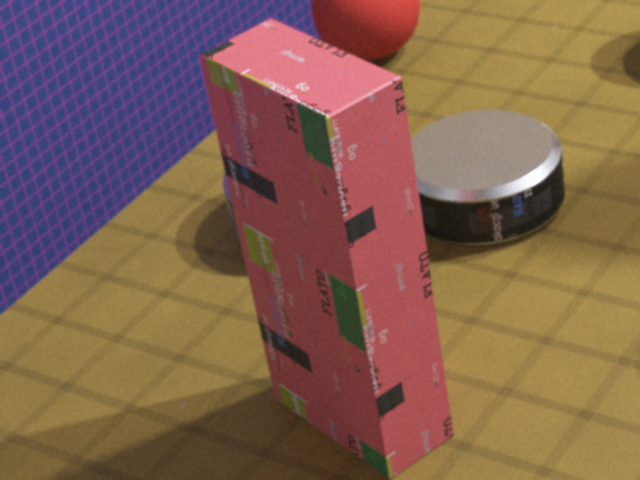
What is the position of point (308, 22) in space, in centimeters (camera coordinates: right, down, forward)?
(-0.9, -17.5, 135.7)

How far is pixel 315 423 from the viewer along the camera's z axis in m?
0.765

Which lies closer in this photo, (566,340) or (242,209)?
(242,209)

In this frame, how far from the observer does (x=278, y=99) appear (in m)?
0.650

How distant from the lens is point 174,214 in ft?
3.060

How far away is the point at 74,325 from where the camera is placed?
86.1cm

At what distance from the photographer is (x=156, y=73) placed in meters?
1.210

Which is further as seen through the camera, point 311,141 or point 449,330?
point 449,330

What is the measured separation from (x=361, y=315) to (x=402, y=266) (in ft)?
0.086

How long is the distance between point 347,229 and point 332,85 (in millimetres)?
56

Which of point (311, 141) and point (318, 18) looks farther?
point (318, 18)

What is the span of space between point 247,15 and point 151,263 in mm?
432

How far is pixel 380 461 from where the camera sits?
730 millimetres

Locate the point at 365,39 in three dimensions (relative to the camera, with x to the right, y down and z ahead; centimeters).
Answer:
(2.7, -12.0, 101.0)

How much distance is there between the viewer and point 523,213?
2.791 ft

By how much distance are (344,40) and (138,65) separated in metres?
0.227

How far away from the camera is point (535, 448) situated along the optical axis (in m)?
0.733
